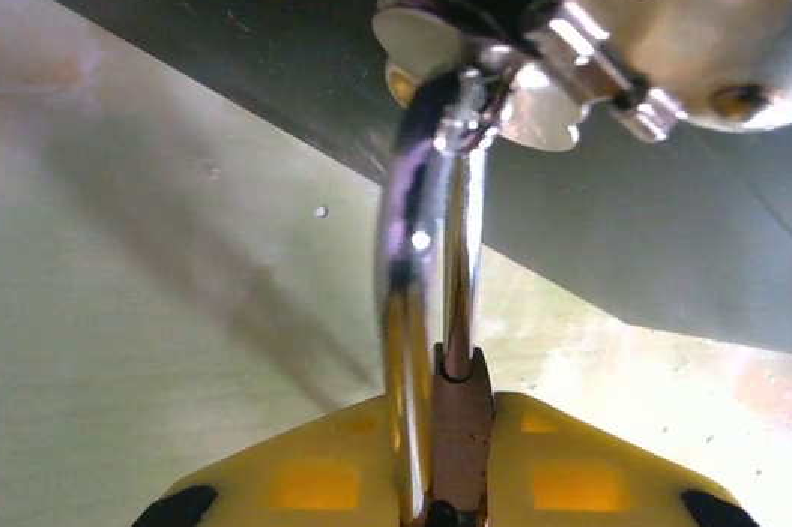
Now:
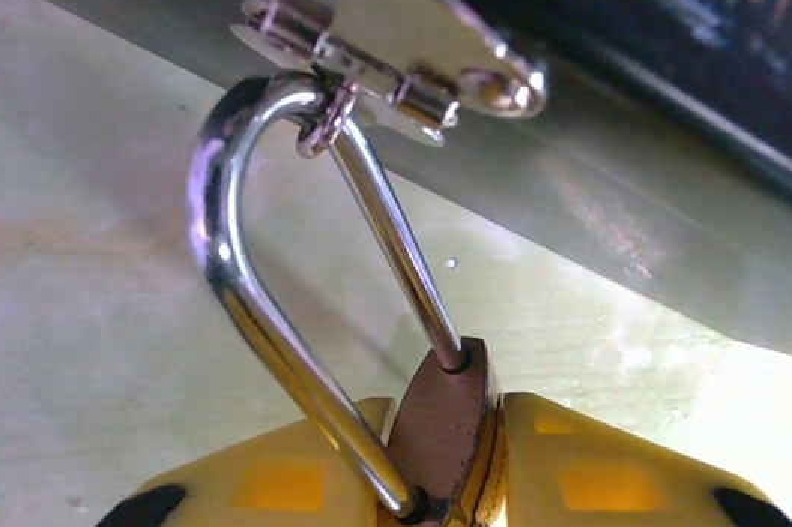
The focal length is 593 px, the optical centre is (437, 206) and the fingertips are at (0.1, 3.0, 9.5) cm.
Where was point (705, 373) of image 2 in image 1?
[553, 343]
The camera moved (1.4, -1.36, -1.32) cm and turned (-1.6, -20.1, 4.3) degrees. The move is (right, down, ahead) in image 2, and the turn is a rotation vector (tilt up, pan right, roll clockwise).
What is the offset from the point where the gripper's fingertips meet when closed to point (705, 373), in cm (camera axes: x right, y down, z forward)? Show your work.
In image 1: (553, 343)
Lens distortion: small
With the camera's turn undone = (553, 343) rotated by (1.6, 20.1, -4.3) degrees = (805, 326)
Disparity in x = 805 − 705 = 100 px
Pixels from centre = 805 − 437 = 368 px
Depth = (focal length × move right − pixels from centre × move ahead) ÷ disparity = (593 × 1.4 − 368 × (-1.32)) ÷ 100 = (830.2 − (-485.76)) ÷ 100 = 1315.96 ÷ 100 = 13.2 cm
Right of the camera = (x − centre x) × depth ÷ focal length = (705 − 437) × 13.2 ÷ 593 = 6.0 cm
Down from the camera = (y − centre y) × depth ÷ focal length = (373 − 206) × 13.2 ÷ 593 = 3.7 cm
Offset = (right, down, depth) − fingertips = (6.0, 3.7, 13.2) − (0.1, 3.0, 9.5) = (5.9, 0.7, 3.7) cm
Would the fingertips close on that exact spot? no
